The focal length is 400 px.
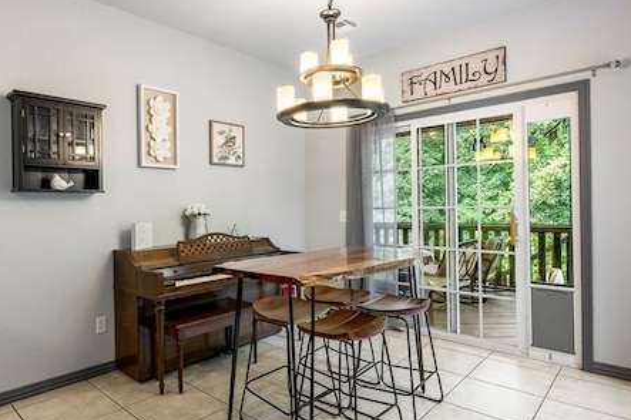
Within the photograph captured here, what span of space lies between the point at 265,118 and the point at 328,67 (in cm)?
218

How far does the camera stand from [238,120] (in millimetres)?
3921

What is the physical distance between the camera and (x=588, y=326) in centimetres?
318

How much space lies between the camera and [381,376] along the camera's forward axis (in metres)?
2.78

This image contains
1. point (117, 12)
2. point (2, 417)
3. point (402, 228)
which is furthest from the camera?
point (402, 228)

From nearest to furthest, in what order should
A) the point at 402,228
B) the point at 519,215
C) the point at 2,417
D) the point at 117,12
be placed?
the point at 2,417
the point at 117,12
the point at 519,215
the point at 402,228

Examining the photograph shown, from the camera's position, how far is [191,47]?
3470mm

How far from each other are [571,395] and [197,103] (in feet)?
11.6

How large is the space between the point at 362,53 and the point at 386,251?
2472mm

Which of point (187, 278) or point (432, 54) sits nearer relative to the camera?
point (187, 278)

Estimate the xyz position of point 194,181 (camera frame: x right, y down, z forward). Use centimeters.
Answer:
(-109, -26, 350)

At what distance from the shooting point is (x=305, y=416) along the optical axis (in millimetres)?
2389

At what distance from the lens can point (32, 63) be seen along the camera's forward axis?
2.47 meters

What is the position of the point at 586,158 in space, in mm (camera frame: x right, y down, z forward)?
(1934, -375, 3157)

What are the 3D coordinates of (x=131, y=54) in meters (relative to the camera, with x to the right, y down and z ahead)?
(-1.47, -1.24, 3.04)

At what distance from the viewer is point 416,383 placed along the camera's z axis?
9.40 ft

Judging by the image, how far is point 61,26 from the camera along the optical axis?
2.62m

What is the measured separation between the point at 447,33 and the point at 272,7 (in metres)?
1.64

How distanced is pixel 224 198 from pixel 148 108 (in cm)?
107

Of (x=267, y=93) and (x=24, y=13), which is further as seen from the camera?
(x=267, y=93)

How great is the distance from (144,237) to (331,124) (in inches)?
65.2

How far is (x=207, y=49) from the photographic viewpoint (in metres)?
3.61

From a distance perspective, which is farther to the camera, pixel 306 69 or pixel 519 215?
pixel 519 215
